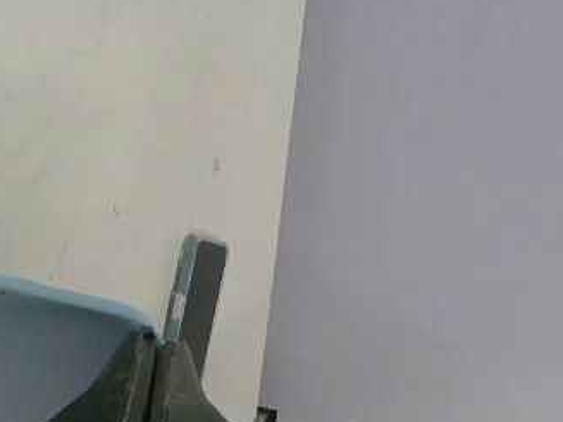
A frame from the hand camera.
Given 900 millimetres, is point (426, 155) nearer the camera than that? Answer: Yes.
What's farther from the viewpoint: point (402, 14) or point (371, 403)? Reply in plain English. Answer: The farther one is point (371, 403).
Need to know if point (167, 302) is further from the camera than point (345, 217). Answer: No.
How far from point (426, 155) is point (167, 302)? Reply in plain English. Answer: Just about 337 millimetres.
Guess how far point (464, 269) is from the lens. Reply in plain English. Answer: Somewhere near 719 millimetres.
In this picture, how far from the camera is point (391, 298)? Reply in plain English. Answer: Somewhere near 745 millimetres.
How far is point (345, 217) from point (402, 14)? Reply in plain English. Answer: Around 204 millimetres, point to point.
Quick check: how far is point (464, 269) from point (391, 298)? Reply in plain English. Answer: Around 80 millimetres, point to point.
